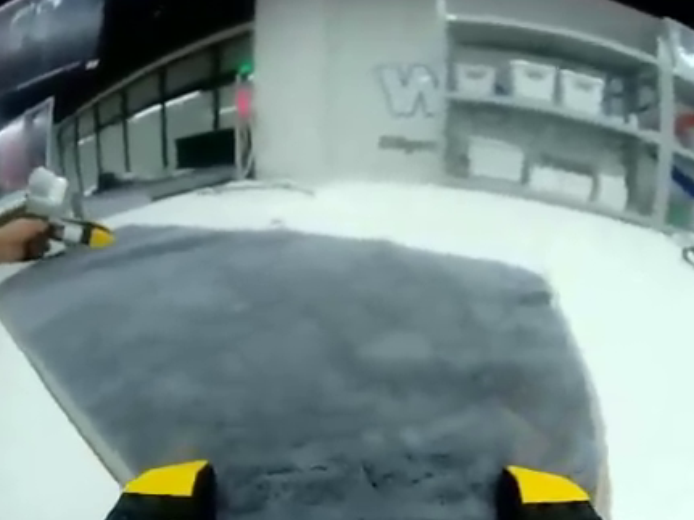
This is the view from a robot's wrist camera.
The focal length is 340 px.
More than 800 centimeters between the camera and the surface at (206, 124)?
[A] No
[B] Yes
[A] No
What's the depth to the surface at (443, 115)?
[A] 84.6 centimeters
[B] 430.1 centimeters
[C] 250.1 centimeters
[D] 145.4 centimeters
[C] 250.1 centimeters
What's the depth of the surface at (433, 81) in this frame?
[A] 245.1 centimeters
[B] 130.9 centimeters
[A] 245.1 centimeters
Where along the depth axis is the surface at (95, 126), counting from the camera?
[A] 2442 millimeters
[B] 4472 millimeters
[B] 4472 millimeters
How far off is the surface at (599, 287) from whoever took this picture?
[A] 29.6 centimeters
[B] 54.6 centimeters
[A] 29.6 centimeters
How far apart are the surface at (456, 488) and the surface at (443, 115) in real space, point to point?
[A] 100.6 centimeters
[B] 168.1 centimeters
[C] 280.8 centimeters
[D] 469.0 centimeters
[C] 280.8 centimeters
